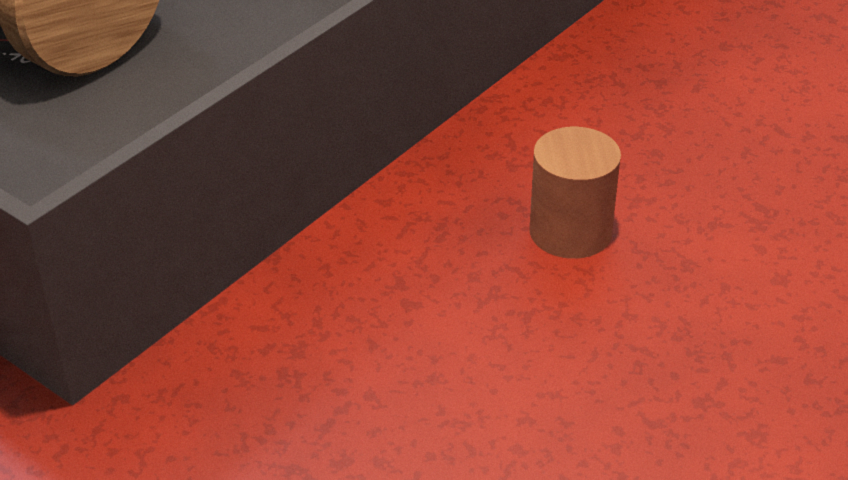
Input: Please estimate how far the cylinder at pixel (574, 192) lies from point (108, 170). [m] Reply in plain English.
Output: Best guess: 0.156 m.
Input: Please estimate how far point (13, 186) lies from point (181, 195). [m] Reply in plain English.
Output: Best guess: 0.109 m.
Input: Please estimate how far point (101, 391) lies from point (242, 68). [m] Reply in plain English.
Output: Best guess: 0.178 m.
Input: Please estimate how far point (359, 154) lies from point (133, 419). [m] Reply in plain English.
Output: Best guess: 0.134 m.
